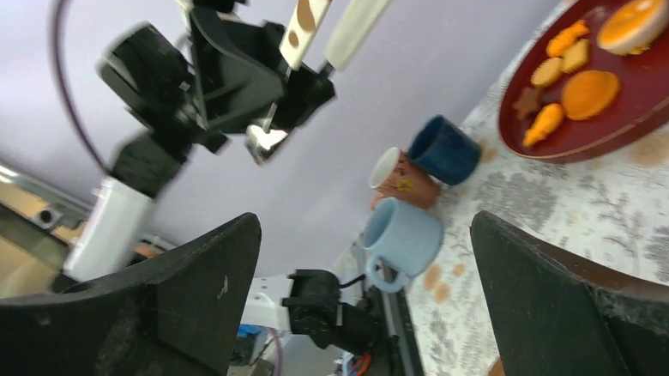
> Reading this photo right to left, which comes first, the light-blue mug or the orange pastry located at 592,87?
The orange pastry.
> Cutting away the image from the bottom up, is the orange pastry gone before the light-blue mug?
No.
> Is the orange pastry's center x pixel coordinate less than the dark-blue cup's?
No.
> Suppose the photo fades out column by column, beginning on the right. Is the tray located at 667,75 gone before the middle of the picture?
Yes.
> Should someone push the light-blue mug rightward, as the camera sees it, to bring it within the gripper's reach?
No.
